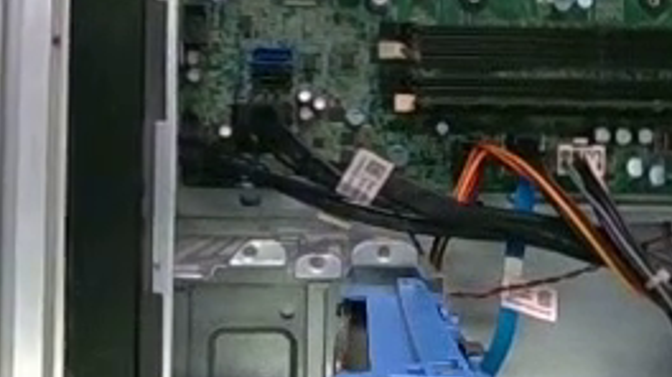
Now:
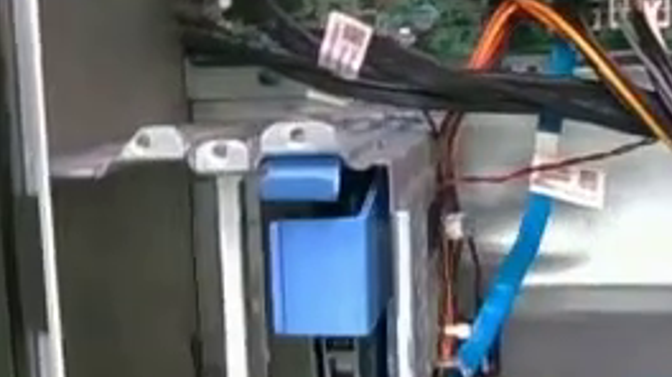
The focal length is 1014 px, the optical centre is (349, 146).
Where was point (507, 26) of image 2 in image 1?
[479, 168]
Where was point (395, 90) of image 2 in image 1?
[399, 217]
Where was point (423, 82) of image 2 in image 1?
[426, 211]
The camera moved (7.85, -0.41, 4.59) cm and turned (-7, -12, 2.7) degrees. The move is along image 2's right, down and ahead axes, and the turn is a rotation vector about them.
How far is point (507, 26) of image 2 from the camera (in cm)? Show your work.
Match in image 1: (479, 168)
Lens distortion: small
Without the rotation = (479, 168) rotated by (7, 12, -2.7) degrees = (704, 30)
Parallax in x = 704 - 507 = 197 px
Pixels from centre = 704 - 349 = 355 px
Depth = (focal length * move right - pixels from centre * move ahead) / parallax = (1014 * 7.85 - 355 * 4.59) / 197 = (7959.9 - 1629.45) / 197 = 6330.45 / 197 = 32.1 cm
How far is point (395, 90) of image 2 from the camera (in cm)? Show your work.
Match in image 1: (399, 217)
Lens distortion: small
Without the rotation = (399, 217) rotated by (7, 12, -2.7) degrees = (618, 85)
Parallax in x = 618 - 395 = 223 px
Pixels from centre = 618 - 349 = 269 px
Depth = (focal length * move right - pixels from centre * move ahead) / parallax = (1014 * 7.85 - 269 * 4.59) / 223 = (7959.9 - 1234.71) / 223 = 6725.19 / 223 = 30.2 cm
